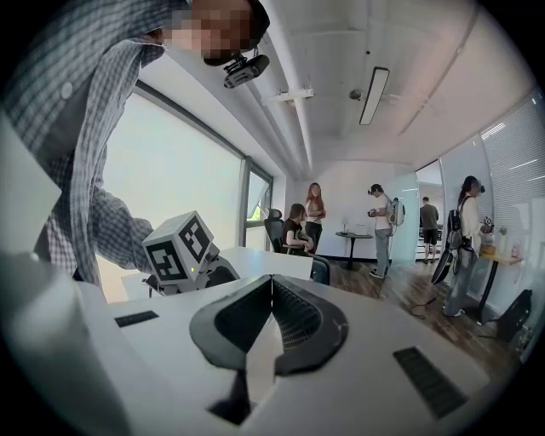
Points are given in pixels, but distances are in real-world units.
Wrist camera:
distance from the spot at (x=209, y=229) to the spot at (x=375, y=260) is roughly 3.67 meters
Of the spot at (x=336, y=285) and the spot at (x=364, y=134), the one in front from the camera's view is the spot at (x=336, y=285).
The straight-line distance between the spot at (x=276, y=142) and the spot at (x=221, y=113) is 0.97 meters.
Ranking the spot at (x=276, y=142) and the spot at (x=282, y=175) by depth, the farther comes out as the spot at (x=282, y=175).
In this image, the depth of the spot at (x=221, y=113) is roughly 0.82 meters.
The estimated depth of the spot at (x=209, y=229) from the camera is 1.21 meters.
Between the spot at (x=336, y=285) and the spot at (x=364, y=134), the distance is 3.87 meters.
